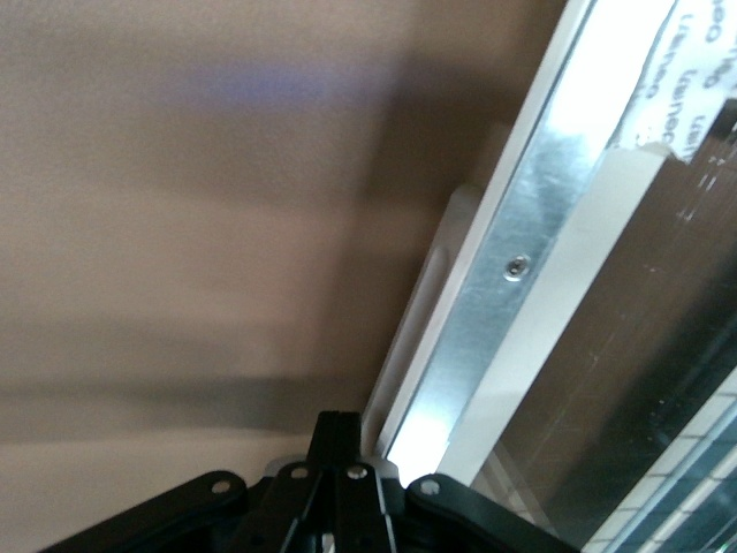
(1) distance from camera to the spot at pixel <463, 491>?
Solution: The image puts the spot at pixel <463, 491> at a depth of 10.0 cm.
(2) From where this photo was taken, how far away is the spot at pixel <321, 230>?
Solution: The spot at pixel <321, 230> sits 13.2 cm from the camera.
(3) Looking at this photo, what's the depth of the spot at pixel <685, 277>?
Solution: The image puts the spot at pixel <685, 277> at a depth of 19.0 cm.
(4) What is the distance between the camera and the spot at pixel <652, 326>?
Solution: Looking through the camera, the spot at pixel <652, 326> is about 19.8 cm away.
